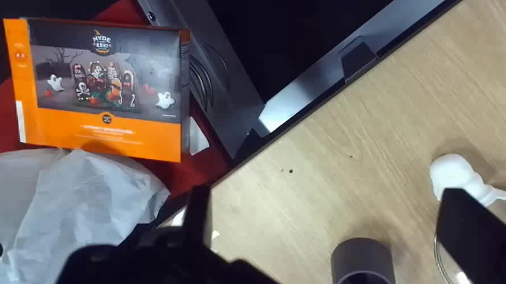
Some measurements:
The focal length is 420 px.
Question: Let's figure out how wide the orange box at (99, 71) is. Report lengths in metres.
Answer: Just about 0.262 metres.

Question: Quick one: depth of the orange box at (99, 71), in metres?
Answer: I'd estimate 0.822 metres.

